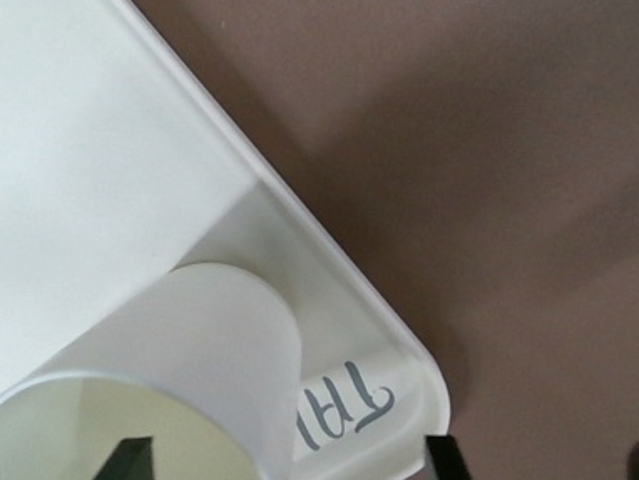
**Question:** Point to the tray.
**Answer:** [7, 124]

